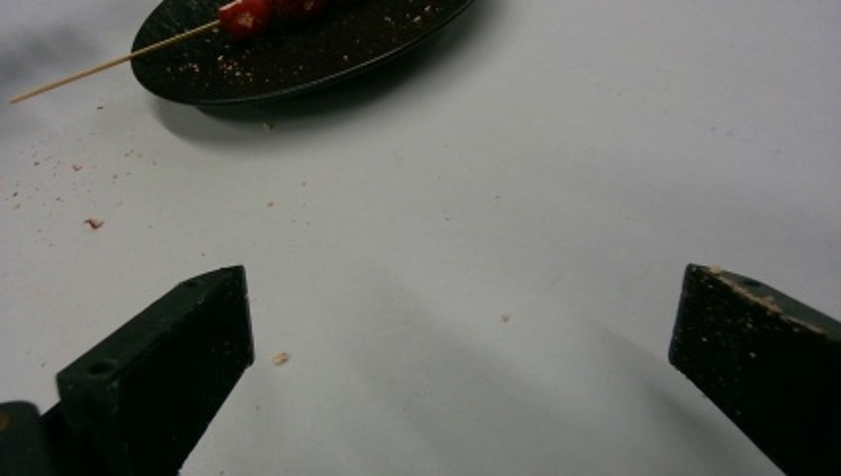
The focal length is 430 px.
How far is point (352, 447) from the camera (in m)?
0.11
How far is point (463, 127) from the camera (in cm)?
17.6
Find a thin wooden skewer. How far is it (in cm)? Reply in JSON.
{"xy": [211, 24], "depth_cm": 24.9}
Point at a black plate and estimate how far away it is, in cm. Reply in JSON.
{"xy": [205, 72], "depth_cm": 22.1}
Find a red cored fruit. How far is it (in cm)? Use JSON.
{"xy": [240, 24], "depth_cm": 23.0}
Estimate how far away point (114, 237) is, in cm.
18.1
